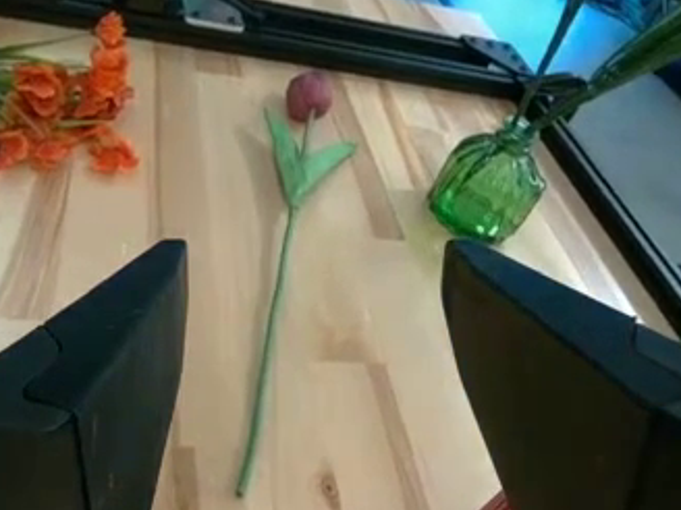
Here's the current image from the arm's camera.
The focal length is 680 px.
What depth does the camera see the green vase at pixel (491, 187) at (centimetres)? 45.5
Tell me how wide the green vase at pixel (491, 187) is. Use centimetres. 7.6
